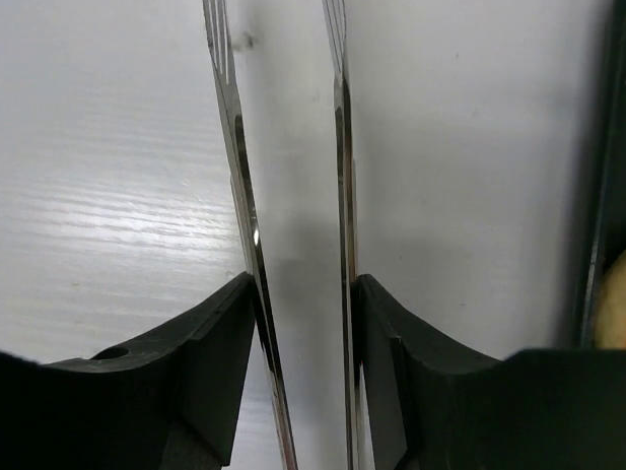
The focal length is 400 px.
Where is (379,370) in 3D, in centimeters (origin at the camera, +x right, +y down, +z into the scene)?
(1.5, 3.0, 8.9)

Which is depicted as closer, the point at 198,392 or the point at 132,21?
the point at 198,392

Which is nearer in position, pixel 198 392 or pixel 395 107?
pixel 198 392

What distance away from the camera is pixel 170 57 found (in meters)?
0.17

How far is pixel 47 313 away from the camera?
173 mm

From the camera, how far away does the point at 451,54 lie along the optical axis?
169 mm

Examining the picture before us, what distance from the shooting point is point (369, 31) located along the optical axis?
16.7 cm

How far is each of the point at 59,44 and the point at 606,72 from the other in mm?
228

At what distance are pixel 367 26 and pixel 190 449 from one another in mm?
164

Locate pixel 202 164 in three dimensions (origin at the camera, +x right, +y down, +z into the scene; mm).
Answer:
(-47, -30, 170)

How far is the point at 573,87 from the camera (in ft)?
0.56

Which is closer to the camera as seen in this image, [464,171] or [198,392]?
[198,392]

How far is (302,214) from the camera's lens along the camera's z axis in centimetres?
17.3

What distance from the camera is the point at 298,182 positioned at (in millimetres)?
172

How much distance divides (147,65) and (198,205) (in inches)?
2.42

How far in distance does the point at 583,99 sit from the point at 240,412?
20.7cm

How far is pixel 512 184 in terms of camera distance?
0.575 feet

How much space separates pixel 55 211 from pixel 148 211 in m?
0.04

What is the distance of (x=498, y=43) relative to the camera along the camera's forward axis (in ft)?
0.56

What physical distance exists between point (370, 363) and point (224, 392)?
39 mm

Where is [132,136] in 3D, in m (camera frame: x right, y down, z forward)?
(-0.076, -0.041, 0.168)
